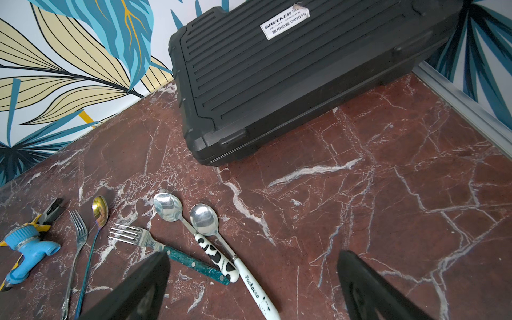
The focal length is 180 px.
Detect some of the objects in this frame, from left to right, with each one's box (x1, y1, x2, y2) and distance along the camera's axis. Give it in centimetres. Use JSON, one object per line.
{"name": "black and yellow pliers", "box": [0, 198, 65, 292], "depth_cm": 37.7}
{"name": "silver fork", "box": [61, 210, 87, 320], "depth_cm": 35.2}
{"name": "gold spoon", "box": [74, 196, 108, 320], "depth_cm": 33.3}
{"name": "fork with green handle", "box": [108, 223, 230, 285], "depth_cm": 30.1}
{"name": "silver fork", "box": [108, 223, 165, 251], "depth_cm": 30.1}
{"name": "silver spoon", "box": [154, 193, 239, 283], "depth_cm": 28.5}
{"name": "black plastic tool case", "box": [169, 0, 463, 166], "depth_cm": 24.7}
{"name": "silver spoon", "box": [190, 204, 280, 320], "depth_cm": 26.7}

